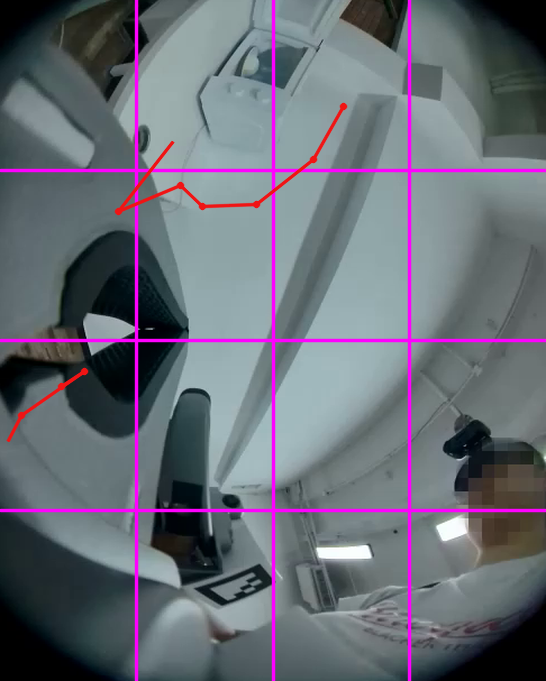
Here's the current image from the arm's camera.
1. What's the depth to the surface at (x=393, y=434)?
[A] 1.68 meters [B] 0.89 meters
A
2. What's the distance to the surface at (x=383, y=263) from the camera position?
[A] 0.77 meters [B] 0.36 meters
A
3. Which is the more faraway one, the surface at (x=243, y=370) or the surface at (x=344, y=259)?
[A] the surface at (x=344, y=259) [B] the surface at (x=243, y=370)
B
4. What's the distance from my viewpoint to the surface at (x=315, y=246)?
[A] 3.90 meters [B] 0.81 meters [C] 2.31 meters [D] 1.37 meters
B
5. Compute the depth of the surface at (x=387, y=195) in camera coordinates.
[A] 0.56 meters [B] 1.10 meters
A
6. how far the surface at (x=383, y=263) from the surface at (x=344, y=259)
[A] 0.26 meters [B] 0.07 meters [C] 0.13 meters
A
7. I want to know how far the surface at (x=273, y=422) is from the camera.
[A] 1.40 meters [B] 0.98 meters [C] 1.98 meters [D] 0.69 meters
A
